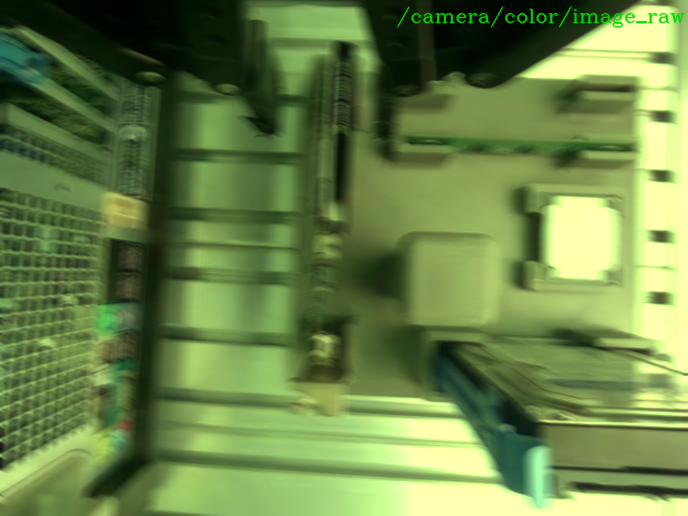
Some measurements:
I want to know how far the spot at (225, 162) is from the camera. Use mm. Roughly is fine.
280
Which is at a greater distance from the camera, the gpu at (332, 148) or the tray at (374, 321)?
tray
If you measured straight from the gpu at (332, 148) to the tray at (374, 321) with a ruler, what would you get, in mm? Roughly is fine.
118
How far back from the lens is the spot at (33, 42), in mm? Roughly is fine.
171
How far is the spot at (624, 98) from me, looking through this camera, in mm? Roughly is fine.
247
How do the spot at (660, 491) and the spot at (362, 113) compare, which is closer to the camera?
spot at (660, 491)
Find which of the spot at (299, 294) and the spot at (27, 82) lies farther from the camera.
spot at (299, 294)
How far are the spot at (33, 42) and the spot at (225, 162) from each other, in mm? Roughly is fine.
122
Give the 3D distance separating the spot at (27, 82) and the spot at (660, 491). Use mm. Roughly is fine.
255
